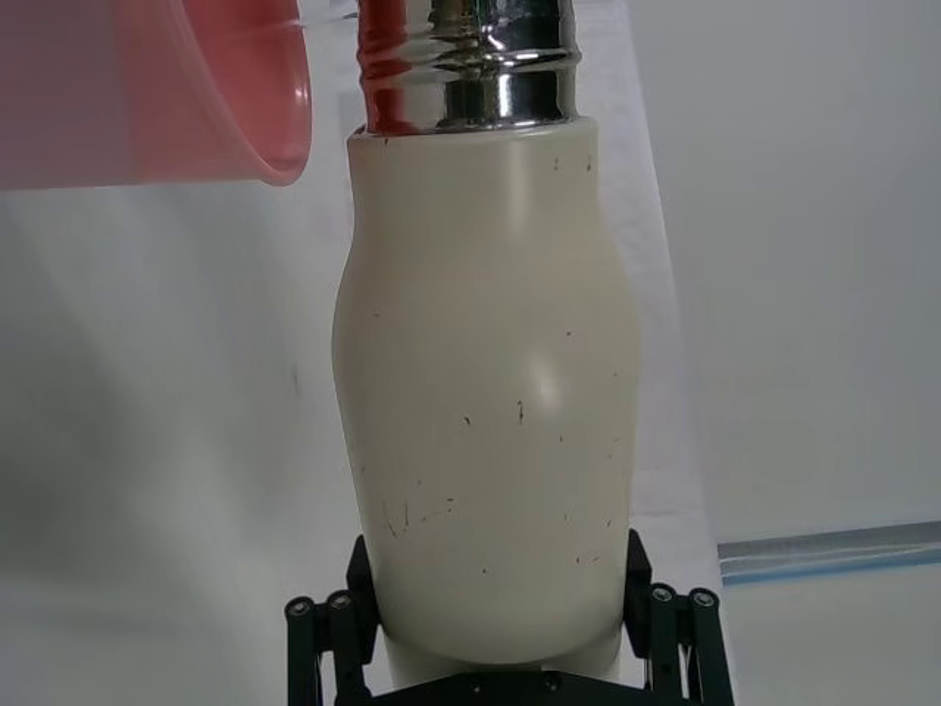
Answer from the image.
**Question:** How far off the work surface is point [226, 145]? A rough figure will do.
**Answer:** 8 cm

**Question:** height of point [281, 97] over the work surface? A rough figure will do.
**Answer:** 8 cm

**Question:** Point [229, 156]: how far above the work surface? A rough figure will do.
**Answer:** 8 cm

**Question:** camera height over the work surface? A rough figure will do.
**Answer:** 12 cm

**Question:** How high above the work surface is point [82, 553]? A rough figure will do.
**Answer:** 0 cm

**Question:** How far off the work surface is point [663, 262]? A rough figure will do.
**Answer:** 30 cm

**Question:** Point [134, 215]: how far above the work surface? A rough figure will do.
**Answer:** 0 cm

